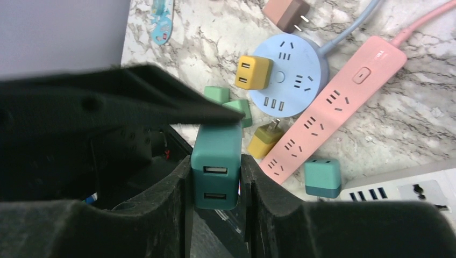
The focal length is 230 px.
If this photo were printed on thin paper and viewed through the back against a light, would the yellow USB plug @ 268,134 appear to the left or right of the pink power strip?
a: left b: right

b

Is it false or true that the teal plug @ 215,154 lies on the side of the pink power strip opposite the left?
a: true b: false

b

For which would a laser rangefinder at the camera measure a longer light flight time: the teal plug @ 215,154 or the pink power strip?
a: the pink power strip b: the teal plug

a

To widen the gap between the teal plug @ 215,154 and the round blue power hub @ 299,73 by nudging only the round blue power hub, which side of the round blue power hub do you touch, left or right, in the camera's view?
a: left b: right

a

